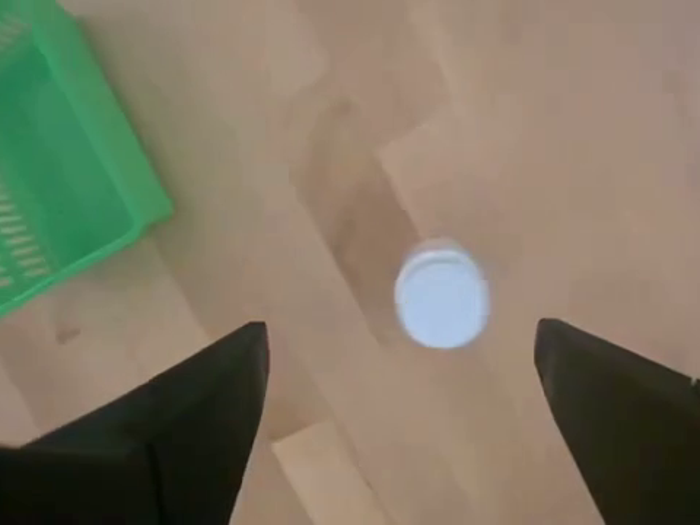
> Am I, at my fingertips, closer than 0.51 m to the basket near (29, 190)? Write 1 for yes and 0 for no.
1
